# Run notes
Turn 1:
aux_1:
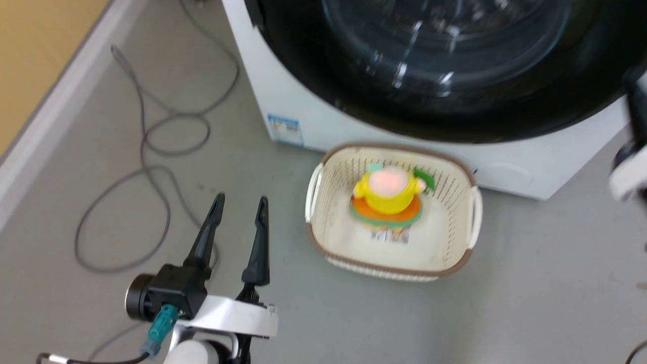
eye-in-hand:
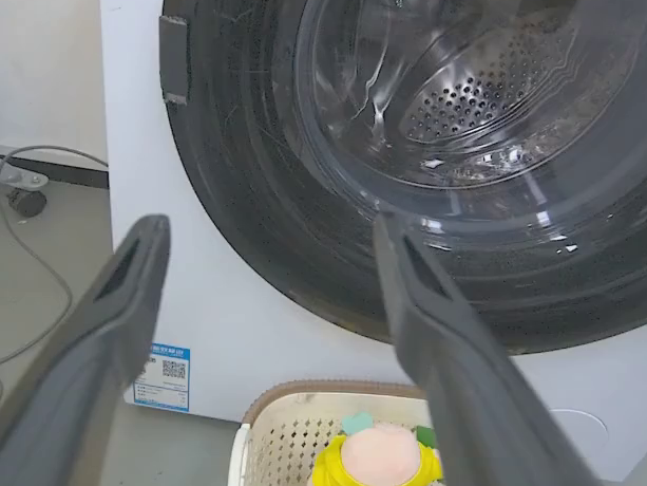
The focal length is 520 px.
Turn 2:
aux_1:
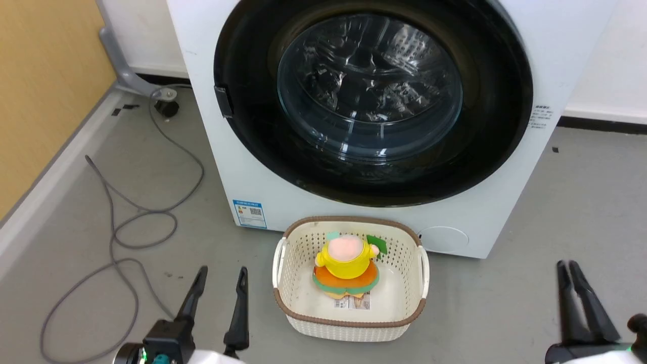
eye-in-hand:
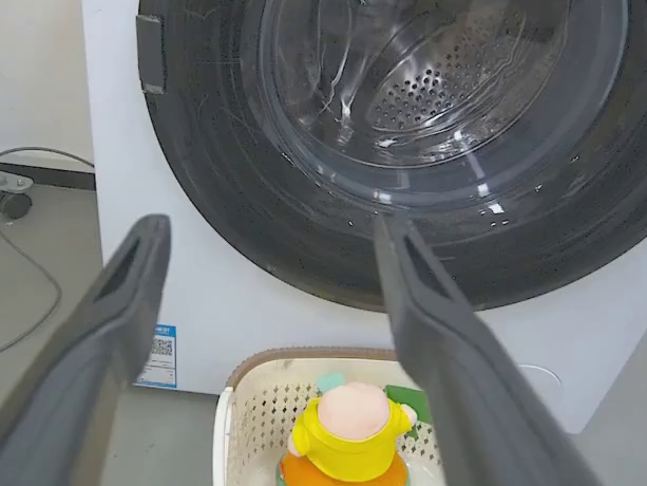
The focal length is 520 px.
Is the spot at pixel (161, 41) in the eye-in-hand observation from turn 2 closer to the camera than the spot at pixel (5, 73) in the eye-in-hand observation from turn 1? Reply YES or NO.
YES

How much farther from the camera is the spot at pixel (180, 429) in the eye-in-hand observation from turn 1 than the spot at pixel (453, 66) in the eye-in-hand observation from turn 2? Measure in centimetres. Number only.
16.8

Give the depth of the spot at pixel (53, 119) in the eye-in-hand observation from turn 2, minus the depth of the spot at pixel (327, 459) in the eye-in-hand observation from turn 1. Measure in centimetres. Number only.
51.6

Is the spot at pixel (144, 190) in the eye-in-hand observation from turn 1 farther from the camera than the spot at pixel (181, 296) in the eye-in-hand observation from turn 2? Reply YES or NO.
NO

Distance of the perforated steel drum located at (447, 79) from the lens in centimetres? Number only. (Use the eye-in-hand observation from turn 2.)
49.4

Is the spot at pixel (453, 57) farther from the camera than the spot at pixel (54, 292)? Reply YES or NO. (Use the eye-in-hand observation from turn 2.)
NO

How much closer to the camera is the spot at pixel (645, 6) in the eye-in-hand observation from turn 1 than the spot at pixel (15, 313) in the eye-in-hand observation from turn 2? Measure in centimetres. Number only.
40.8

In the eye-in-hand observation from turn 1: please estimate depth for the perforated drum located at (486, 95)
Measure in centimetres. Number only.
44.4

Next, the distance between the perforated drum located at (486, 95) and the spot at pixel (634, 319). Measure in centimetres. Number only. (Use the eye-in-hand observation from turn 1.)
22.8

